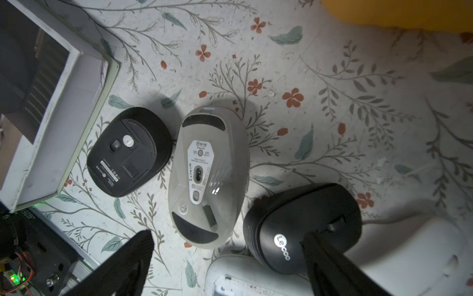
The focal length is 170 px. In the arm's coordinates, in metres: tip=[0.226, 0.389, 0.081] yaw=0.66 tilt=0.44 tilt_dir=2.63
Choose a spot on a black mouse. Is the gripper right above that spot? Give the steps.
Black mouse: at (319, 208)
Where the gripper would land: (236, 217)
Gap right in the image ≈ 0.063 m
Gap up in the image ≈ 0.002 m
Image right, in the arm's axes = (cos(yaw), sin(yaw)) = (cos(0.66), sin(0.66)) = (0.790, 0.613)
Image up, in the arm's axes = (-sin(yaw), cos(yaw)) = (-0.613, 0.790)
Move = gap right × image right + gap up × image up = 0.063 × (0.790, 0.613) + 0.002 × (-0.613, 0.790) = (0.049, 0.040) m
Goal = tip + move = (0.226, 0.389) + (0.049, 0.040) = (0.275, 0.429) m
Distance to move = √(0.049² + 0.040²) = 0.063 m
Lined up (within 0.02 m)? 0.063 ≥ 0.02, so no
